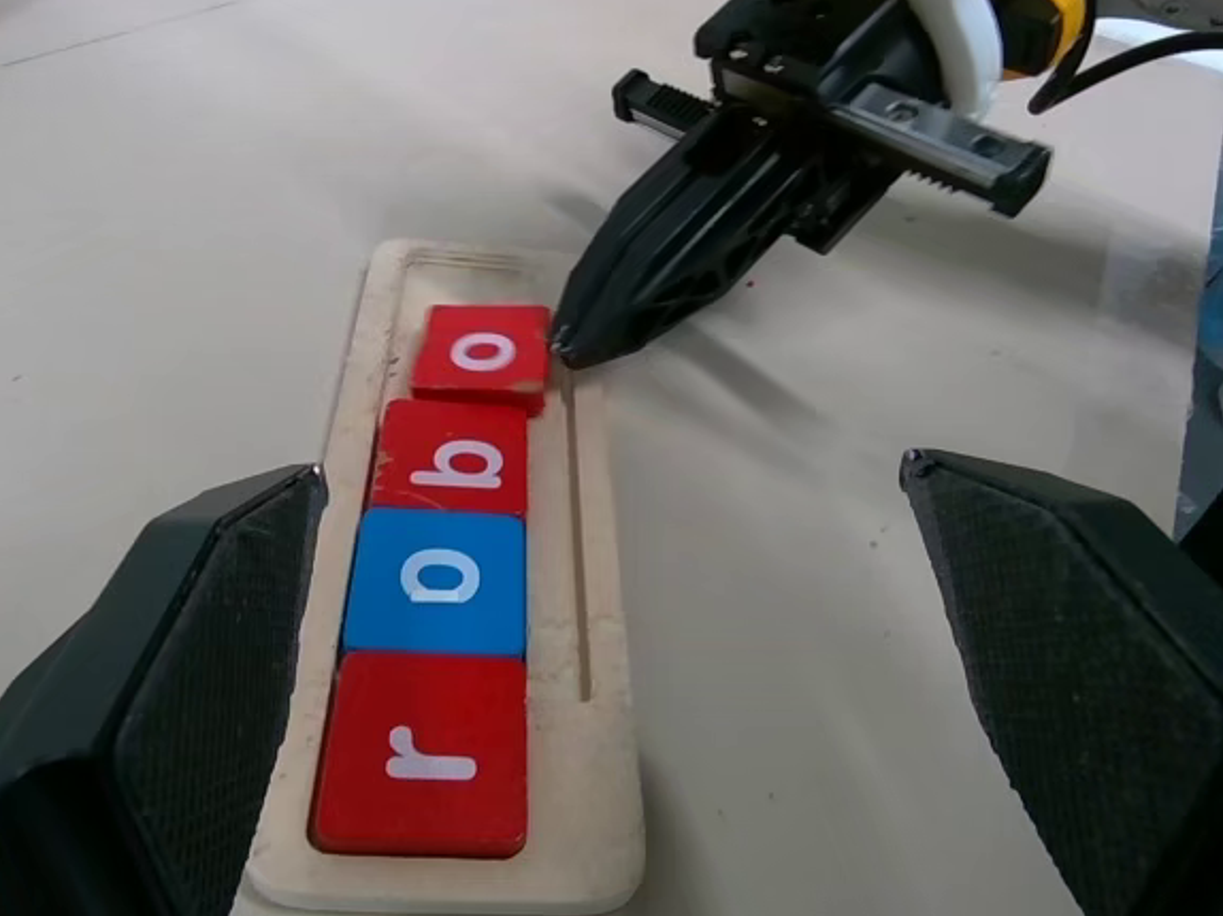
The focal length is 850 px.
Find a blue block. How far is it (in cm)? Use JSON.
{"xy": [437, 589], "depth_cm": 15.2}
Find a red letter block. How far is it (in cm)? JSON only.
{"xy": [484, 354], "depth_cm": 19.8}
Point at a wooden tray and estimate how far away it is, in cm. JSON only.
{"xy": [578, 868], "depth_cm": 12.9}
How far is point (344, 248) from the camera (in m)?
0.238
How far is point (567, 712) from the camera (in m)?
0.147
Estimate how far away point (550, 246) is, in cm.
25.3
